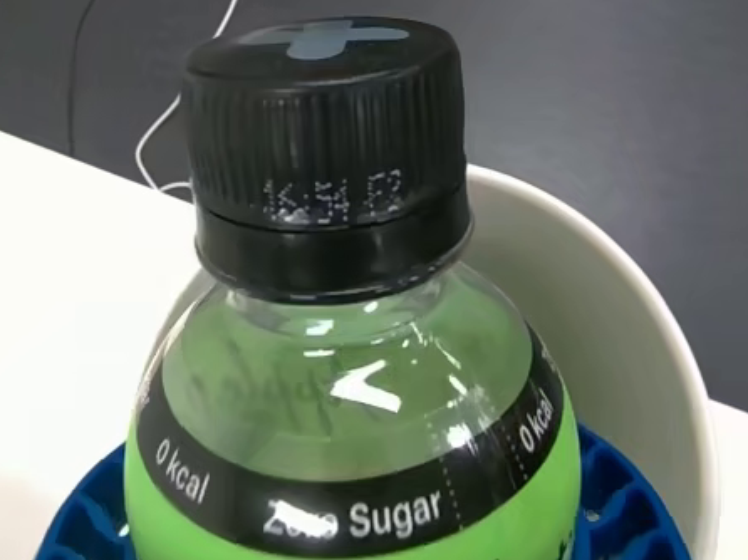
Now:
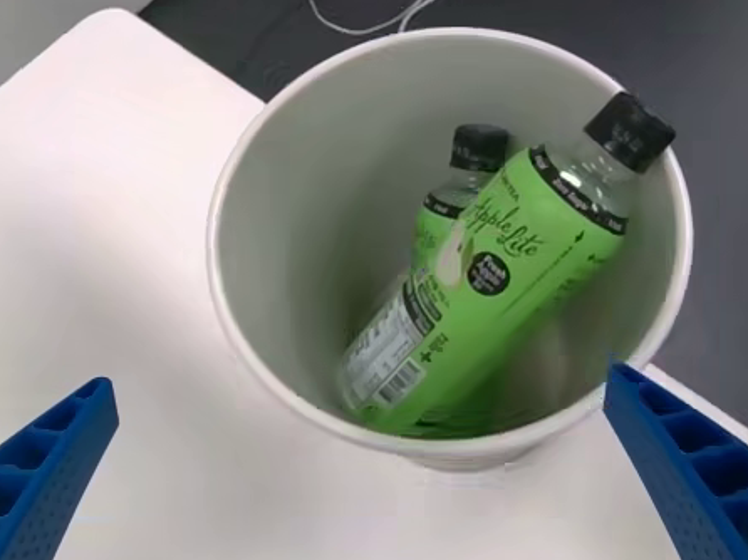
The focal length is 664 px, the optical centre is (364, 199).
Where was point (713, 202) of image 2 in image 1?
[600, 66]
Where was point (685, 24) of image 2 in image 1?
out of view
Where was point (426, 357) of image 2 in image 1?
out of view
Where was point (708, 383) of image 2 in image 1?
[639, 248]
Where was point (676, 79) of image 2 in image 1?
out of view
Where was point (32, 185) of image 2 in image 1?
out of view
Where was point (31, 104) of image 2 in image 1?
out of view
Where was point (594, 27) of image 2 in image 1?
out of view
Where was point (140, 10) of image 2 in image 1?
out of view
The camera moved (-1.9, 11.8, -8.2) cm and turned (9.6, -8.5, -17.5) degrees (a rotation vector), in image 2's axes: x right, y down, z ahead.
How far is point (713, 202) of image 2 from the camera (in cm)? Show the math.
In image 1: (600, 66)
Lens distortion: small
With the camera's turn undone = (600, 66) rotated by (-9.6, 8.5, 17.5) degrees = (728, 269)
Parallax in y = 269 - 202 = 67 px
Pixels from centre = 269 - 199 = 70 px
Depth = (focal length · move down - pixels from centre · move ahead) / parallax = (664 · 11.8 - 70 · (-8.2)) / 67 = (7835.2 - (-574)) / 67 = 8409.2 / 67 = 125.5 cm
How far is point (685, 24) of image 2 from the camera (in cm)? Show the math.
In image 1: out of view, so can't triangulate
Depth by eye ≈ 150.4 cm
